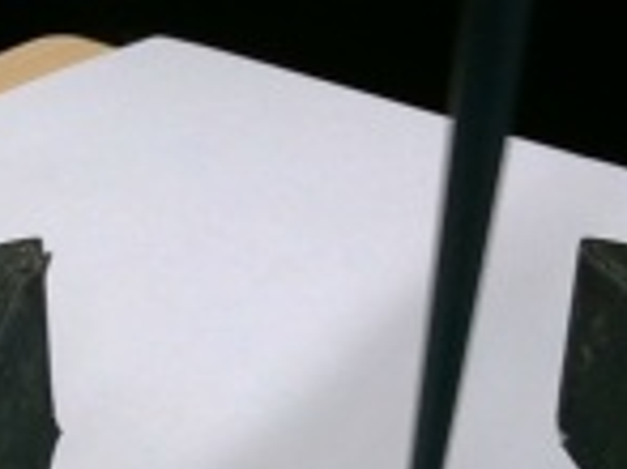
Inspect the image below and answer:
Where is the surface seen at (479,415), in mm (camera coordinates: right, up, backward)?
(61, -67, -340)

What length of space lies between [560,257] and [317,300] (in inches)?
4.65

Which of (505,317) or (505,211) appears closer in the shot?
(505,317)

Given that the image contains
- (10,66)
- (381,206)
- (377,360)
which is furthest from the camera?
(10,66)

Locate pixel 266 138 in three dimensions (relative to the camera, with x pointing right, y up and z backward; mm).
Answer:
(-27, 52, -518)

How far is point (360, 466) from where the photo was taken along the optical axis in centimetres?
31.5

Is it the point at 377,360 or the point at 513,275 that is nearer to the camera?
the point at 377,360

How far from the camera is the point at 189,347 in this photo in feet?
1.192

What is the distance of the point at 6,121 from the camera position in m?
0.519

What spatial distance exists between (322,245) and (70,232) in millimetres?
118

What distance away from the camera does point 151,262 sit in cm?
41.1

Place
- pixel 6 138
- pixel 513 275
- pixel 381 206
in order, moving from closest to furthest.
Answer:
pixel 513 275 → pixel 381 206 → pixel 6 138

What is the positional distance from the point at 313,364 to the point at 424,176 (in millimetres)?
163

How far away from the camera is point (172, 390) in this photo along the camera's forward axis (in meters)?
0.342

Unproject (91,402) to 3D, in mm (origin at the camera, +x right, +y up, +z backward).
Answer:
(-82, -62, -334)

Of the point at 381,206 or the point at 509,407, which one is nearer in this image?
the point at 509,407

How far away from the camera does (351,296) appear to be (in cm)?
39.8

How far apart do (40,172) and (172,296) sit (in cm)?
12.8

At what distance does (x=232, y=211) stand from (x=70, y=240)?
0.079m

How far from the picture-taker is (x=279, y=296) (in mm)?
395

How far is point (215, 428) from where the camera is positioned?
1.071ft

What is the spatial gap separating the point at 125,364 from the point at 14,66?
1.100ft

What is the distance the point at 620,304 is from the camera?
97 millimetres
